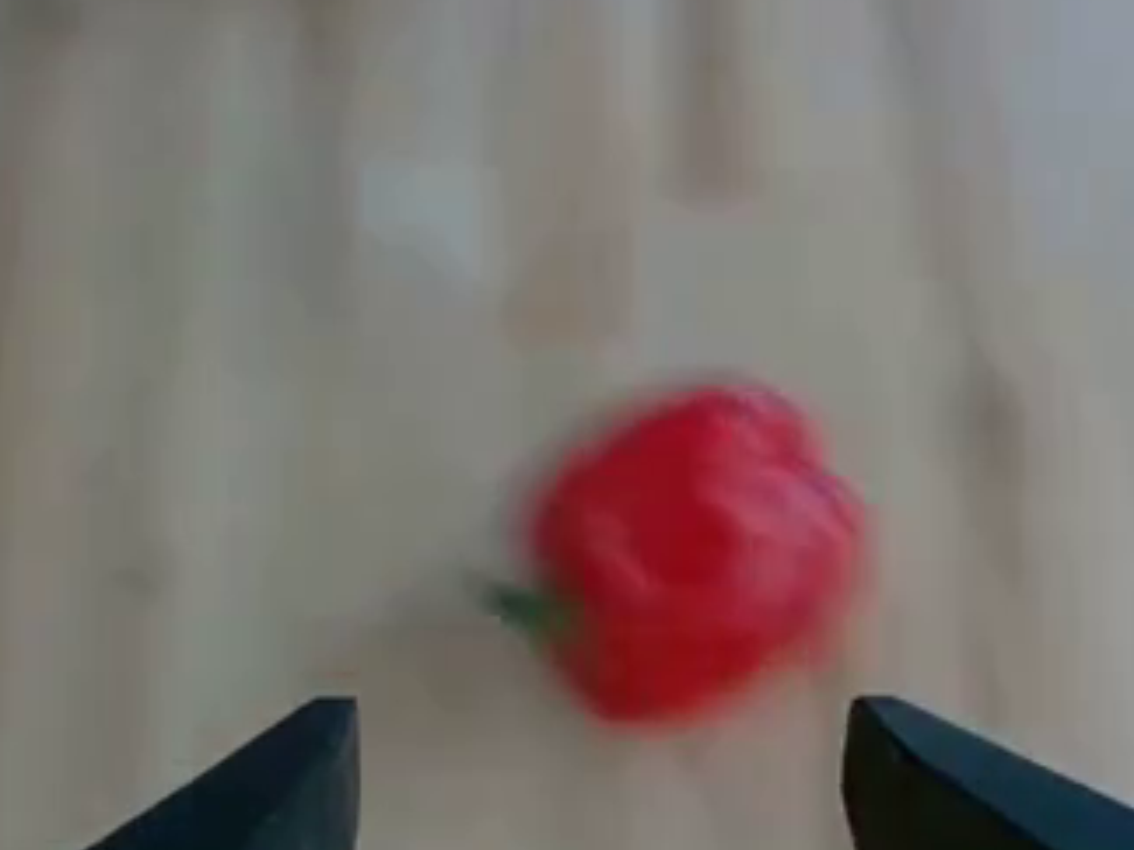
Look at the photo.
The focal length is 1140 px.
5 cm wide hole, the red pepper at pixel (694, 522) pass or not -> No
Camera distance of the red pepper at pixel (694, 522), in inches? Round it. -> Maybe 10 in.
